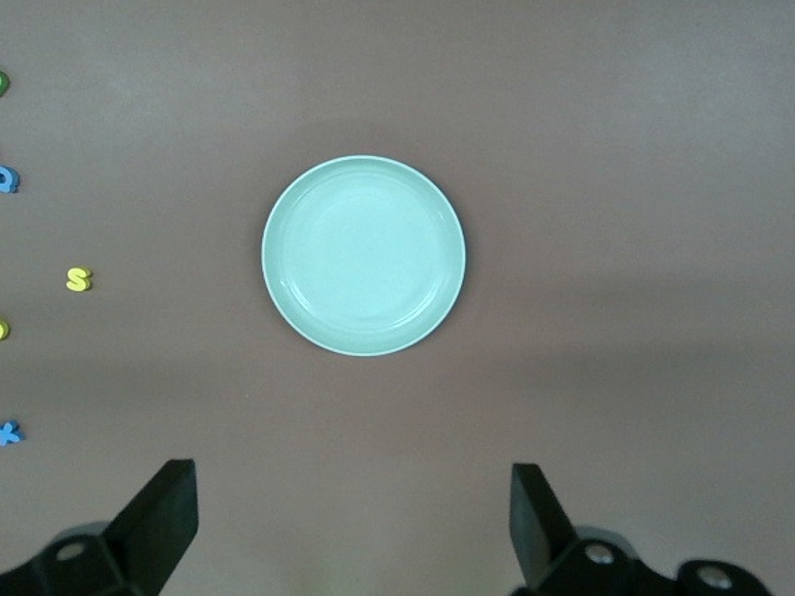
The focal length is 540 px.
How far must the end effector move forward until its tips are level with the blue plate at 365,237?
approx. 0.381 m
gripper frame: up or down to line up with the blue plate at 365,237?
up
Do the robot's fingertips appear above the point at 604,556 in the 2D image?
yes
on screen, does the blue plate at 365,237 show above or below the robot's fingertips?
above
